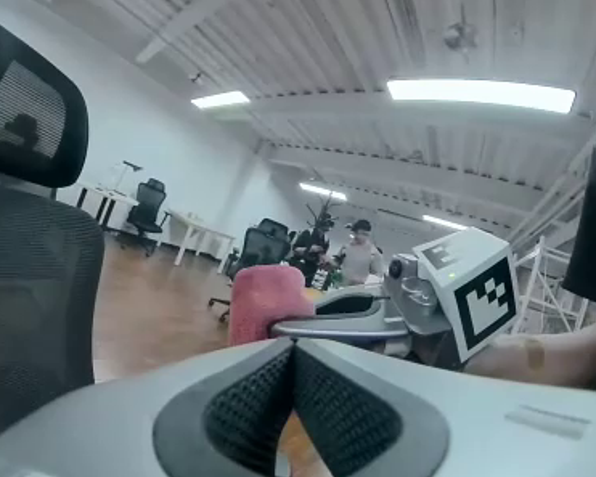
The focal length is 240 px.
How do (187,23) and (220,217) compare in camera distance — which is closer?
(187,23)

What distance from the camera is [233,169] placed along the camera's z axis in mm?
4333

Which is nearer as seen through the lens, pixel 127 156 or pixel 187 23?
pixel 187 23

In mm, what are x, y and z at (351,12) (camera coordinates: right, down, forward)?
(422, -1733, 1408)

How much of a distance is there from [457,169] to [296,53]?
259.1 cm

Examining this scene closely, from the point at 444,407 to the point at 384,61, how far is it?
8.166 ft

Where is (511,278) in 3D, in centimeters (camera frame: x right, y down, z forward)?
(15.5, 3.1, 14.4)

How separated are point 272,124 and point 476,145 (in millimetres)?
3177

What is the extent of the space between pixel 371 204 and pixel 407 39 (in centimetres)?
336.5

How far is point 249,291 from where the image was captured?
19.9 centimetres

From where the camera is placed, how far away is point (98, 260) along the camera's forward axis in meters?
0.317

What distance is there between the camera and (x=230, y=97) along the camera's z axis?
255.6 cm

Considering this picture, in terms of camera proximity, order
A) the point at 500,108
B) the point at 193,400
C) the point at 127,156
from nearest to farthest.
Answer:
the point at 193,400 → the point at 500,108 → the point at 127,156

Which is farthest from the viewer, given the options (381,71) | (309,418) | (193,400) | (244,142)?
(244,142)

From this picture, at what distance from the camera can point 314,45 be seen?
1926 mm

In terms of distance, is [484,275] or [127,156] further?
[127,156]

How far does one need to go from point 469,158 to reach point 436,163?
540 mm

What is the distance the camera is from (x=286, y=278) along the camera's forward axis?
0.204m

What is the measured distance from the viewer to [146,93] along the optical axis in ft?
9.837

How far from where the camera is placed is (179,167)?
12.134ft

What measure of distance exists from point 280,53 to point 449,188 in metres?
2.791

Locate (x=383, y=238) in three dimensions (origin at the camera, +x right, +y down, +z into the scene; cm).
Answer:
(166.9, 0.8, 462.0)

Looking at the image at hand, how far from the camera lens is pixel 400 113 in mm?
2125
